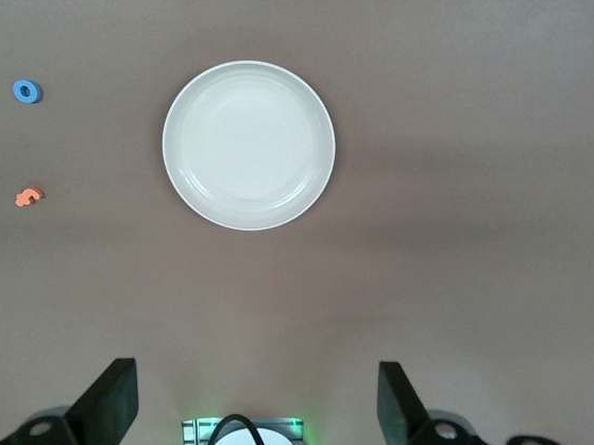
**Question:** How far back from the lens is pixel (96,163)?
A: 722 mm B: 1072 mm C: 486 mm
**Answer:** C

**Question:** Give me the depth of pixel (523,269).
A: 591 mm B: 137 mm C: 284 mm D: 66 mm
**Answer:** A

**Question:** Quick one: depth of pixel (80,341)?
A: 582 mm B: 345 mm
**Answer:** A

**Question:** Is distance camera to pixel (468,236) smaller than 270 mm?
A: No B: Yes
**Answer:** A

